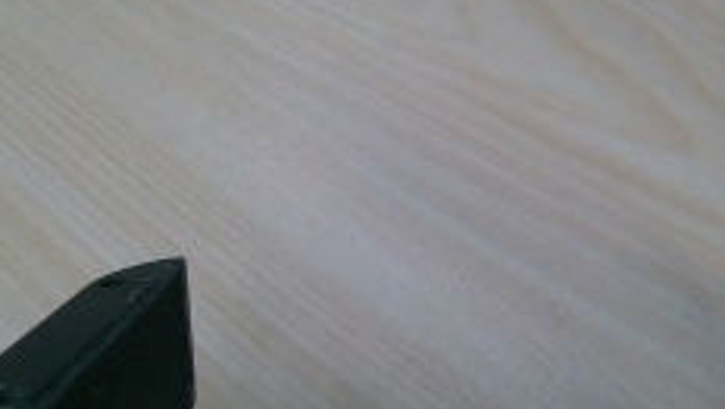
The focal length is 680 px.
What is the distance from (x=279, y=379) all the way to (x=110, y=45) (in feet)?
0.32

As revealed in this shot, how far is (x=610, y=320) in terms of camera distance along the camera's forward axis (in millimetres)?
125

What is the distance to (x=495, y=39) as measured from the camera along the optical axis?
0.17 m

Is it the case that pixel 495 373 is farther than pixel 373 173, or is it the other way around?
pixel 373 173

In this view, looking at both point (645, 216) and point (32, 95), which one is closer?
point (645, 216)

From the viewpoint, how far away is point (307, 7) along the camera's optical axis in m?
0.17

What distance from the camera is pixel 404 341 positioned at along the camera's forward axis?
0.411 feet

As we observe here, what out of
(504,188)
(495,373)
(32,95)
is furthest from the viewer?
(32,95)

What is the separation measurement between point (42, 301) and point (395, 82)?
0.09 metres

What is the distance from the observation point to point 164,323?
84 millimetres

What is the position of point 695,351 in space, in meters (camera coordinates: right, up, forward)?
(0.062, -0.027, 0.121)

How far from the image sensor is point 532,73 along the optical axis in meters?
0.16

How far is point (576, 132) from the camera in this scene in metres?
0.15

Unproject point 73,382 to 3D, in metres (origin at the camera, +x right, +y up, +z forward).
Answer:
(-0.027, -0.017, 0.065)

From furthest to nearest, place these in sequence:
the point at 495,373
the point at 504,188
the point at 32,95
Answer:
the point at 32,95, the point at 504,188, the point at 495,373

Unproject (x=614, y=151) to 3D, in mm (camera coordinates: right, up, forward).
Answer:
(55, 12, 146)

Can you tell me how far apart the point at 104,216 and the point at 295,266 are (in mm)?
42

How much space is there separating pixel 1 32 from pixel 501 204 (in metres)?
0.13

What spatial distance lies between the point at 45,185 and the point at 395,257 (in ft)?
0.25

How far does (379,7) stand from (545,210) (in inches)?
2.72

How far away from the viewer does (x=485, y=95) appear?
0.15 meters

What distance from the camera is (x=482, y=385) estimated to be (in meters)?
0.12

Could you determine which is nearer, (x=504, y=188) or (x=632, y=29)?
(x=504, y=188)
